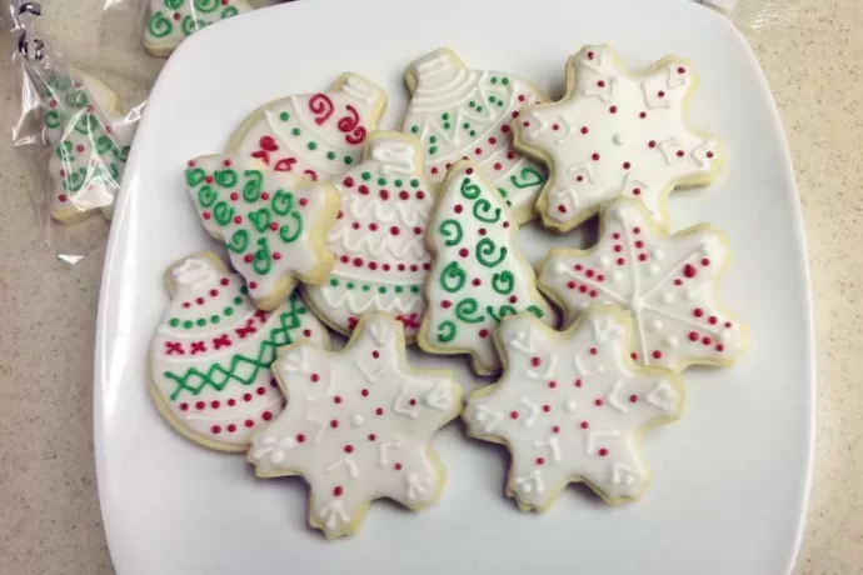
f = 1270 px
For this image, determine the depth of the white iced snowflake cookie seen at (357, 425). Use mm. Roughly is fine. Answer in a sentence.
The scene depth at the white iced snowflake cookie seen at (357, 425) is 464 millimeters.
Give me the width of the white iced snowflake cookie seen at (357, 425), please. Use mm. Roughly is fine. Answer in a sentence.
The width of the white iced snowflake cookie seen at (357, 425) is 80 millimeters.
